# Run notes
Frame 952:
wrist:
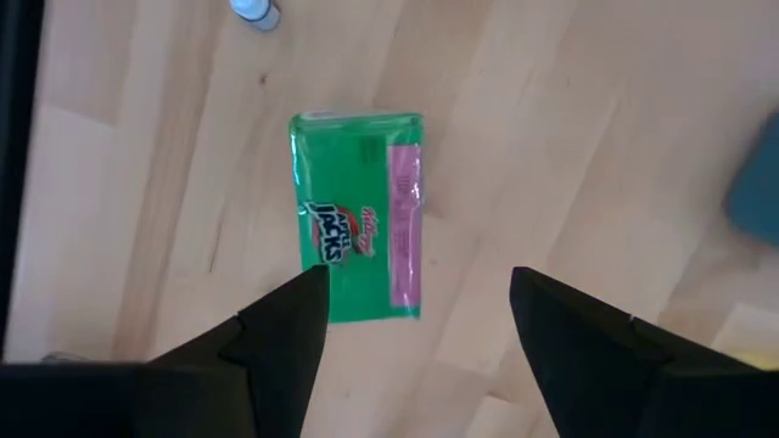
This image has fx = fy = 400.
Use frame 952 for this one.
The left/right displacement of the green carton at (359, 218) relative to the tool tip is 0.020 meters to the left.
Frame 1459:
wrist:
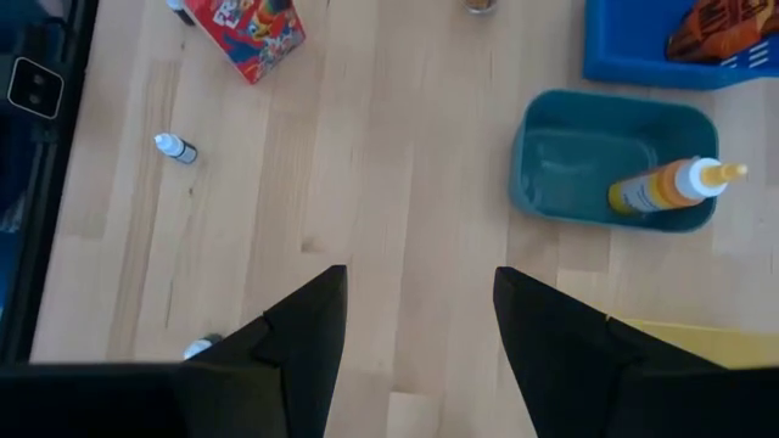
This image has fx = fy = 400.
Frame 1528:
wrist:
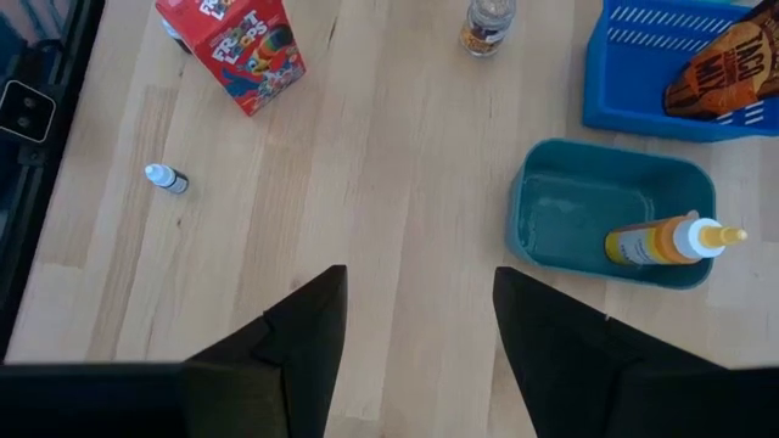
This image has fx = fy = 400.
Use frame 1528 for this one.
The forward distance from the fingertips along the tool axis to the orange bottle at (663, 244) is 0.167 meters.
